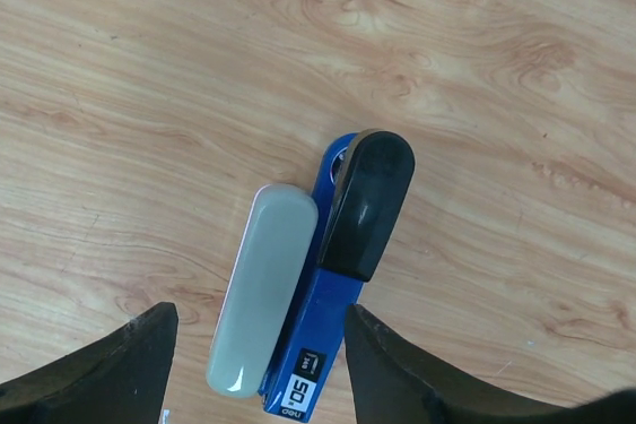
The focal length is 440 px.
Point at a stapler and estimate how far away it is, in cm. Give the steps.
Pixel: (310, 251)
Opposite edges: (250, 396), (356, 133)
Size in the image = √((356 - 250)² + (396 - 133)²) = 284 px
Real size ≈ 13.3 cm
Distance from the camera = focal length · real size / size in the image = 440 · 13.3 / 284 = 20.6 cm
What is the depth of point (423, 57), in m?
0.24
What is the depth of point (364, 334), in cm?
11.7
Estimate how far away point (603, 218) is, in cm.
25.4
